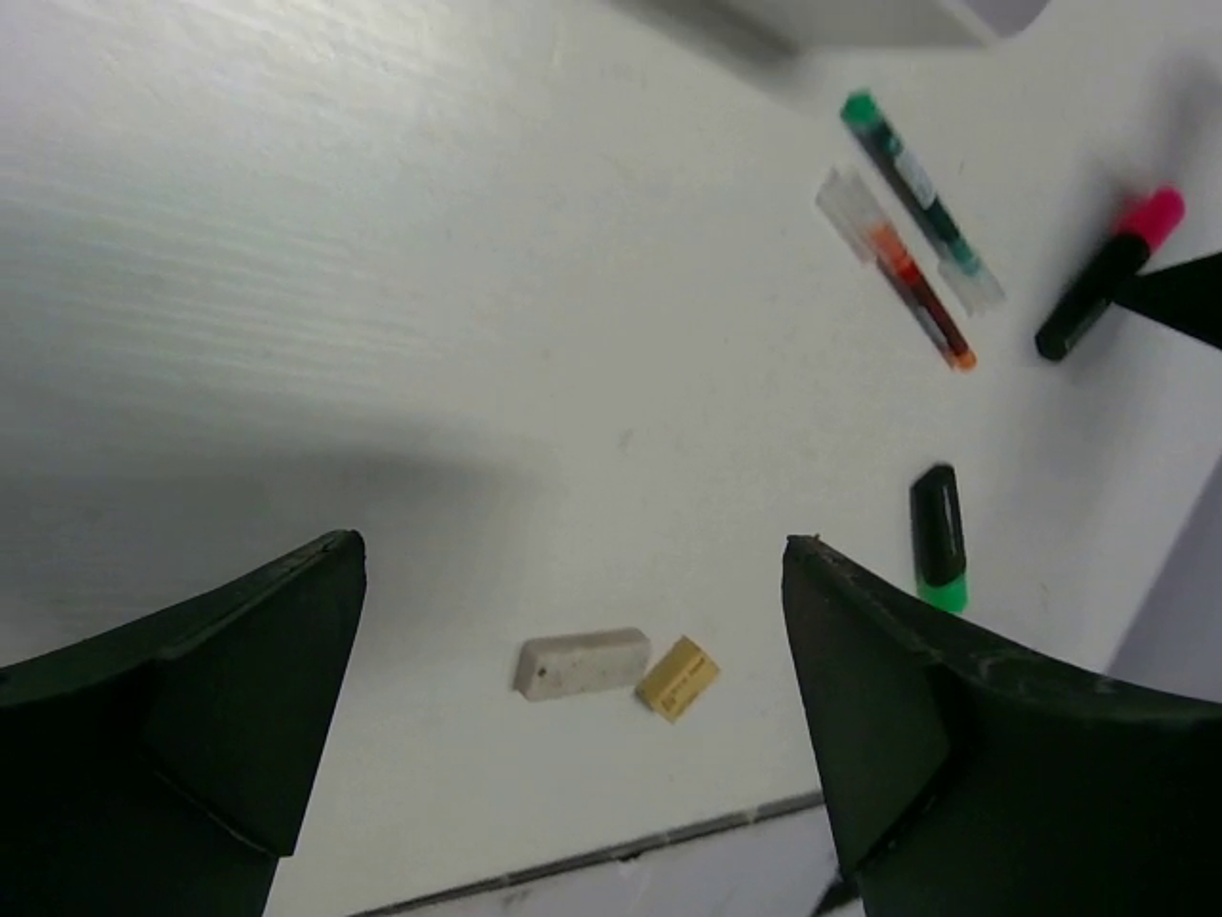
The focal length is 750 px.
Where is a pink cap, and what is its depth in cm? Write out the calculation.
Pixel: (1156, 218)
Endpoints: (1138, 236), (1179, 195)
Size in pixels = √((1179 - 1138)² + (236 - 195)²) = 58 px
Physical size ≈ 3.0 cm
Distance = focal length · physical size / size in pixels = 750 · 3.0 / 58 = 38.8 cm
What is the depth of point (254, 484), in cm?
20.2
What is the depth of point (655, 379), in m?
0.264
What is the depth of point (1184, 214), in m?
0.434
